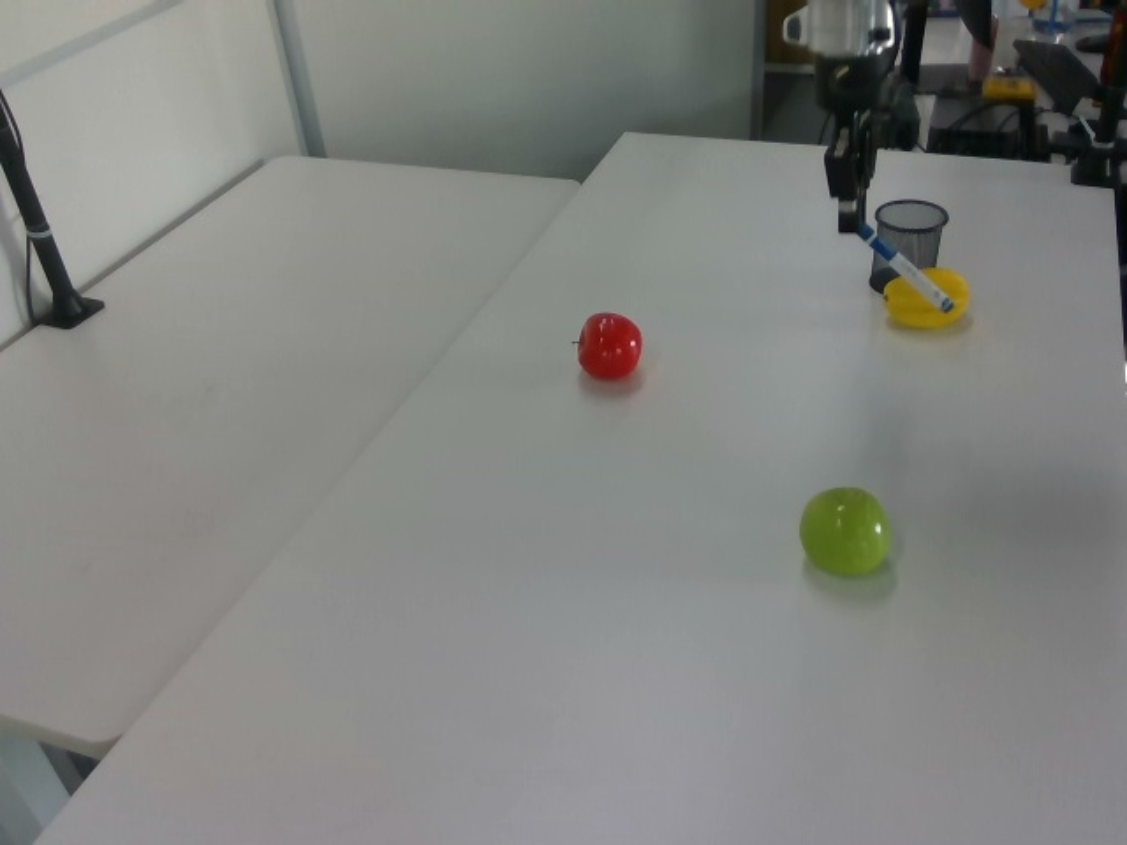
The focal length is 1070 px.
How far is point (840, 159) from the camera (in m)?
1.029
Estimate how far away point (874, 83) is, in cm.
101.8
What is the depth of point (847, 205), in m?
1.088
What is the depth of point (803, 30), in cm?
104.6
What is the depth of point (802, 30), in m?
1.053
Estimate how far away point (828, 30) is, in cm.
100.1
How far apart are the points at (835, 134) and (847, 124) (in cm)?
1.5
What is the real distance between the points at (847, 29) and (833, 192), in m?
0.155
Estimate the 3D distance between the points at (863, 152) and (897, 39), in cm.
10.8
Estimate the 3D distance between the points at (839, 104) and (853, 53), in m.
0.048
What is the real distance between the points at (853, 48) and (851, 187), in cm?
13.0
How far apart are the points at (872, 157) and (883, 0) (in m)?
0.161
